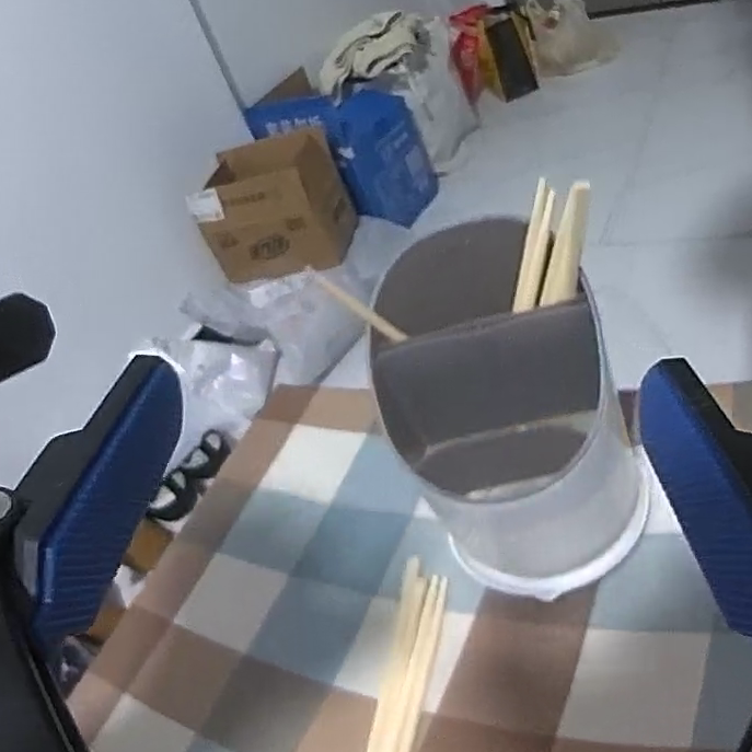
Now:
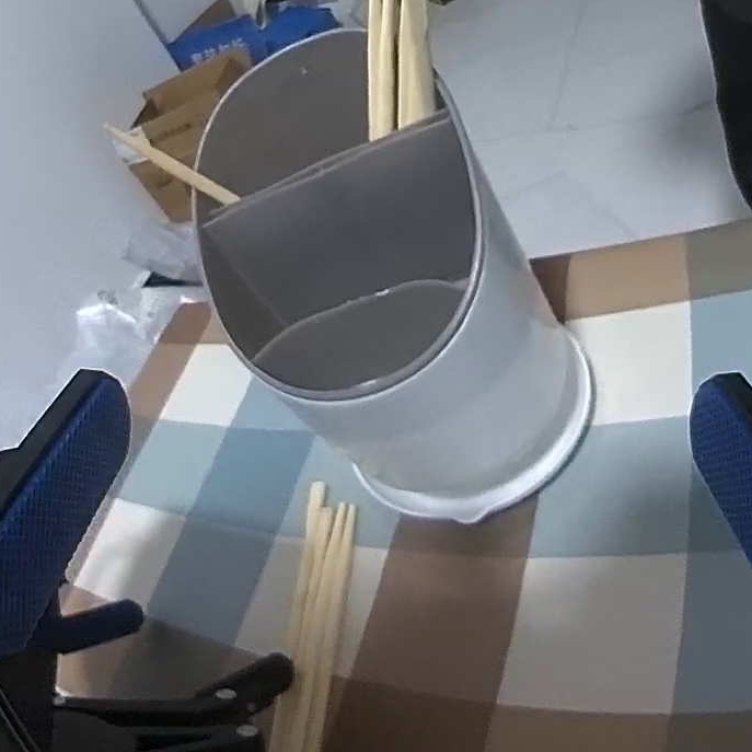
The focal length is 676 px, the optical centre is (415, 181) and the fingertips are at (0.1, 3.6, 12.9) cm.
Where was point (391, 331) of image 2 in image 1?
[524, 457]
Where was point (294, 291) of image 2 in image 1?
[446, 417]
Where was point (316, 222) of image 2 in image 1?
[471, 367]
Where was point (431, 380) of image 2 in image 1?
[549, 497]
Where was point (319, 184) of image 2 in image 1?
[476, 339]
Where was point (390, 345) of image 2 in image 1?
[519, 466]
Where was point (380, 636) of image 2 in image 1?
[463, 682]
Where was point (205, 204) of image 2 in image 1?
[376, 337]
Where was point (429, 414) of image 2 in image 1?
[538, 518]
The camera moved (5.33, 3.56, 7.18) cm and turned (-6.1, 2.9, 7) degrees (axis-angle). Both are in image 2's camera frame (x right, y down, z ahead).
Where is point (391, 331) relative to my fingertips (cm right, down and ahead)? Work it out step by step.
Match in image 1: (524, 457)
Lens distortion: too large to triangulate
Estimated depth: about 22.2 cm
Right of the camera = (x - centre x) * depth / focal length = (391 - 415) * 22.2 / 676 = -0.8 cm
Down from the camera = (y - centre y) * depth / focal length = (331 - 181) * 22.2 / 676 = 4.9 cm
From the fingertips = (right, down, depth) - fingertips = (-0.8, 4.9, 22.2) - (0.1, 3.6, 12.9) = (-0.9, 1.3, 9.3) cm
If I closed now, would that point be between the fingertips? no
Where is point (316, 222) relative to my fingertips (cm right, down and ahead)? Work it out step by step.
Match in image 1: (471, 367)
Lens distortion: small
Without the rotation = (471, 367) rotated by (6.1, -2.9, -7) degrees = (453, 285)
Parallax in x = 453 - 316 = 137 px
Pixels from centre = 453 - 415 = 38 px
Depth = (focal length * move right - pixels from centre * move ahead) / parallax = (676 * 5.33 - 38 * 7.18) / 137 = (3603.08 - 272.84) / 137 = 3330.24 / 137 = 24.3 cm
Right of the camera = (x - centre x) * depth / focal length = (316 - 415) * 24.3 / 676 = -3.6 cm
Down from the camera = (y - centre y) * depth / focal length = (222 - 181) * 24.3 / 676 = 1.5 cm
From the fingertips = (right, down, depth) - fingertips = (-3.6, 1.5, 24.3) - (0.1, 3.6, 12.9) = (-3.7, -2.1, 11.4) cm
If I closed now, would that point be between the fingertips? no
